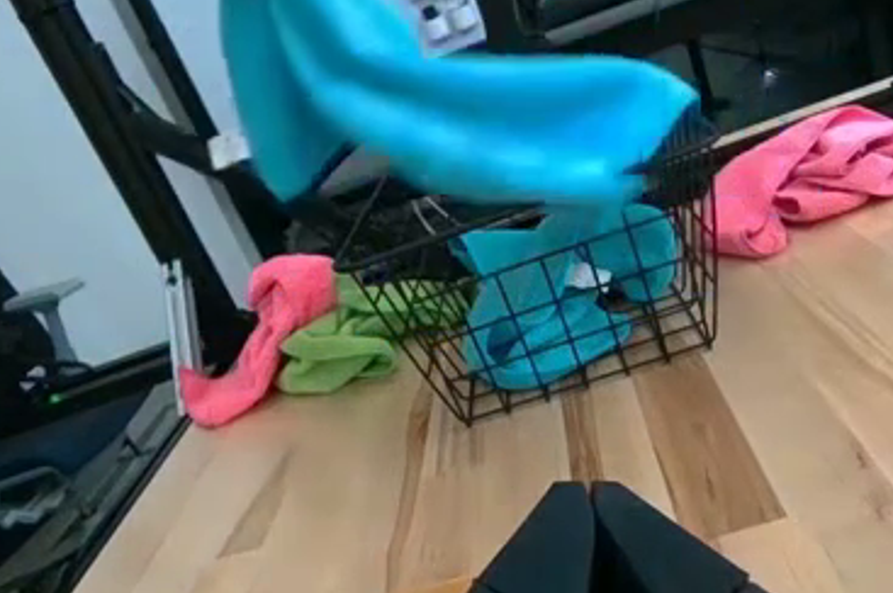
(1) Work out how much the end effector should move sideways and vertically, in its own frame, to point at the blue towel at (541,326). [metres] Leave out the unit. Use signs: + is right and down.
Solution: [0.002, 0.081]
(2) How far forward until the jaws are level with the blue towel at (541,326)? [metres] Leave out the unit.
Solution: 0.362
